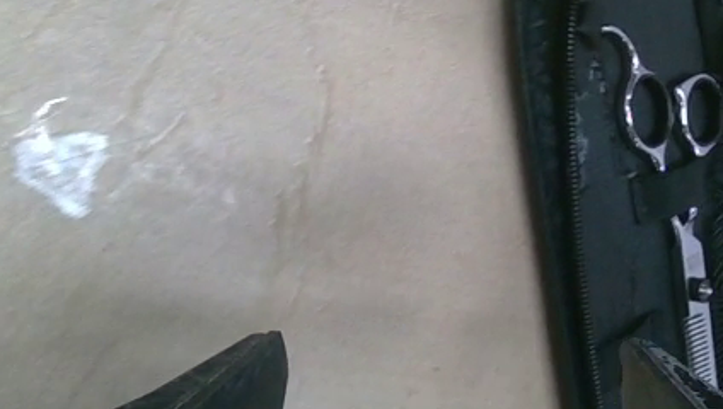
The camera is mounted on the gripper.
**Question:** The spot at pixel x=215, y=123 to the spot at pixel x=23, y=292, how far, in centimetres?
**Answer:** 5.2

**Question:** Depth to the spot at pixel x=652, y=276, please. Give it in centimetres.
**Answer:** 23.6

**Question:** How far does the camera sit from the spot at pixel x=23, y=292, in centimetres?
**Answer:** 15.7

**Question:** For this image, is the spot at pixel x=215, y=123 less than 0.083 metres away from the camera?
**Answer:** no

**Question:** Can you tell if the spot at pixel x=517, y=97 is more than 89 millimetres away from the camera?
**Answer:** yes

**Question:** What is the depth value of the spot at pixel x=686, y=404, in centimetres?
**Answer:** 9.6

